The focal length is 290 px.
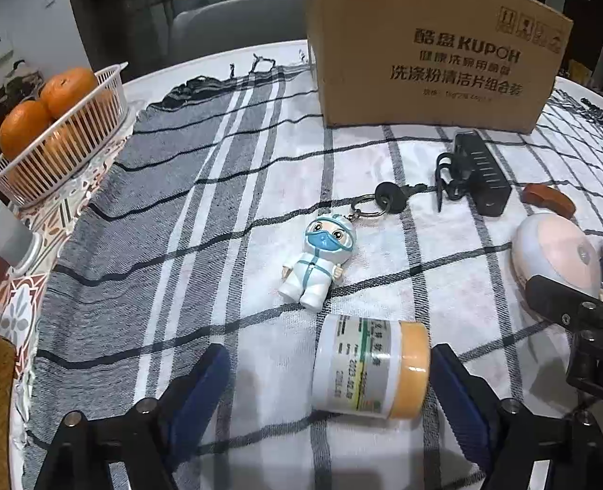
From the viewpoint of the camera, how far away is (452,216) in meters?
0.17

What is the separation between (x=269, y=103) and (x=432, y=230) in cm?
21.5

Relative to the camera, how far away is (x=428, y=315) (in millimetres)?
134

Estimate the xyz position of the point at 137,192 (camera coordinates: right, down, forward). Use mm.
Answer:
(-142, -47, 218)

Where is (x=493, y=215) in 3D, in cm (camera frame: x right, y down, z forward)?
(12.9, -2.3, 16.5)

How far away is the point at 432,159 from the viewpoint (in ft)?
0.67

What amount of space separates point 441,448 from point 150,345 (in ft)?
0.52

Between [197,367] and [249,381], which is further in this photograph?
[249,381]

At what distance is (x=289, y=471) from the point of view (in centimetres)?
9.7

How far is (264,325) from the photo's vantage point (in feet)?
0.46

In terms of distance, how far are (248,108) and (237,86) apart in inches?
3.30

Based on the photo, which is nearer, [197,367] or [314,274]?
[197,367]

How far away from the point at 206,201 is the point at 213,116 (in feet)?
0.45

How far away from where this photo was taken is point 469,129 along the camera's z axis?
23.0 centimetres

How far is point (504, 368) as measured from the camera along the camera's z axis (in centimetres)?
11.0

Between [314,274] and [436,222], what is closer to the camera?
[314,274]

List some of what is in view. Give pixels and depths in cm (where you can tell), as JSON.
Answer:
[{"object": "chair", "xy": [238, 29], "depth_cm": 45.9}, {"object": "orange lid", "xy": [411, 370], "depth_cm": 8.5}, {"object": "checked cloth", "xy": [190, 232], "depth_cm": 18.3}, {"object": "black key", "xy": [390, 193], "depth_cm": 17.6}, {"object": "masked-figure keychain", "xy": [319, 261], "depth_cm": 13.9}, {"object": "small grey cylinder", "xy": [6, 232]}]

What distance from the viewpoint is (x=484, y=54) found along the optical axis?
0.540 feet
